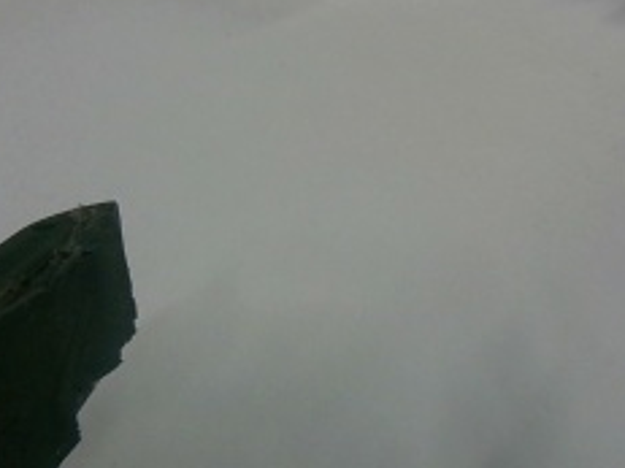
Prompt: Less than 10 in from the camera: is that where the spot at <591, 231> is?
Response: Yep.

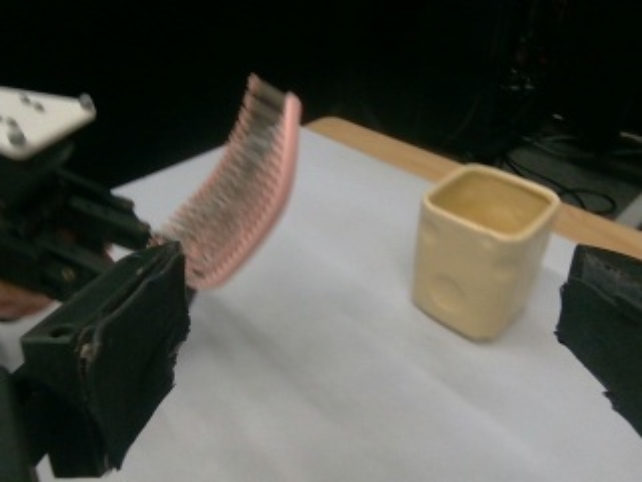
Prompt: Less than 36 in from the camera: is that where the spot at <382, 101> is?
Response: Nope.

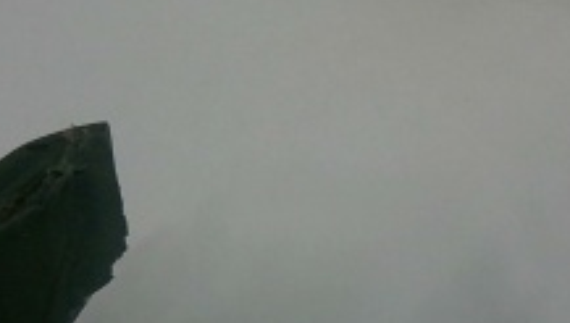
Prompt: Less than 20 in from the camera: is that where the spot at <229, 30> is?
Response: Yep.

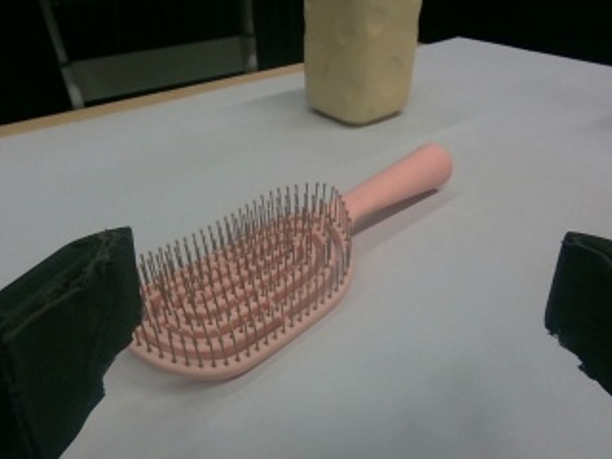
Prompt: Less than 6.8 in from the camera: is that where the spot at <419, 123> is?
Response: Nope.

